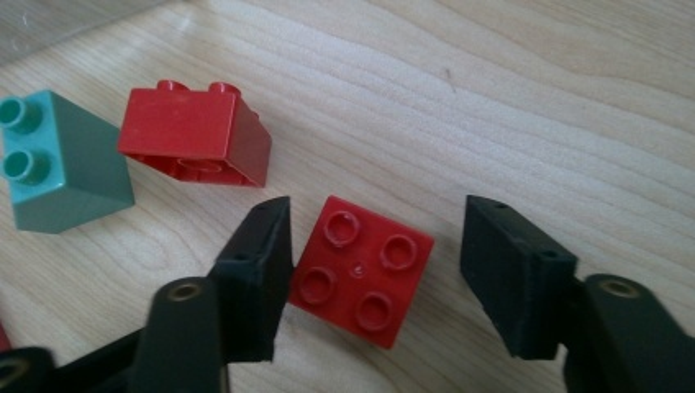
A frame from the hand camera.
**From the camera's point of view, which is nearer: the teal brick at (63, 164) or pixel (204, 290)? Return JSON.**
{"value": "pixel (204, 290)"}

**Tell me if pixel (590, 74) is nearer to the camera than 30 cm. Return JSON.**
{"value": true}

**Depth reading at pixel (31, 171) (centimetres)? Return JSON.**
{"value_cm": 9.3}

